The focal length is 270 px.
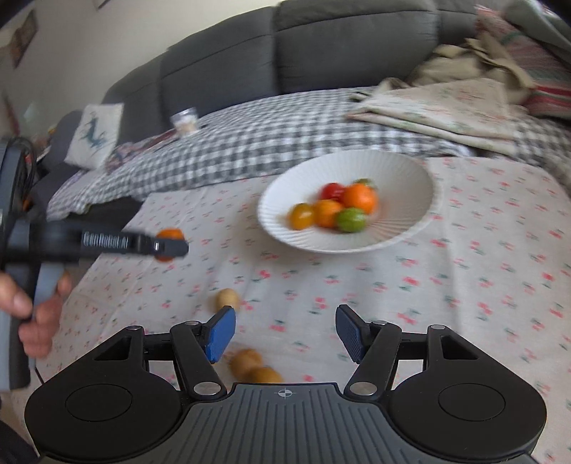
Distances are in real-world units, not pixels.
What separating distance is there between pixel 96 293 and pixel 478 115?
0.747m

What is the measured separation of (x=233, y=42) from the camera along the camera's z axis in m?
0.821

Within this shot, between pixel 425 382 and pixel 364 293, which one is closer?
pixel 425 382

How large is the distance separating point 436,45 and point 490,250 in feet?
2.546

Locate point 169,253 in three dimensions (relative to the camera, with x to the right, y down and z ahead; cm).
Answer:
(-10.4, 0.6, 21.9)

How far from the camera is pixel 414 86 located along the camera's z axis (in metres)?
0.527

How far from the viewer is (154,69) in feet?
3.275

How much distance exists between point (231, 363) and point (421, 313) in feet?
0.549

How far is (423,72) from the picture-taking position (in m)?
0.526

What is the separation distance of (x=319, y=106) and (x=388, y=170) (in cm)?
35.2

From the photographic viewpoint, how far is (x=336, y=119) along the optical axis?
463 mm

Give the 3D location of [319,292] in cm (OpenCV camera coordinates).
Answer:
(3.2, 4.4, 25.6)

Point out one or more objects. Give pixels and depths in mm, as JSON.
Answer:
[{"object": "small jar", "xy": [184, 120], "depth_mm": 669}, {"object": "grey check blanket", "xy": [271, 142], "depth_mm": 470}, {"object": "dark grey sofa", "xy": [321, 46], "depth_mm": 707}]

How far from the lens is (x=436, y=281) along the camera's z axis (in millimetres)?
222

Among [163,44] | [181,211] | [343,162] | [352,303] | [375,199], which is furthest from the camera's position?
[163,44]

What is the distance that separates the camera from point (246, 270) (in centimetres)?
30.7

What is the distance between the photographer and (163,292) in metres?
0.320

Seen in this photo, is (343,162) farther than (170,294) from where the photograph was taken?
Yes
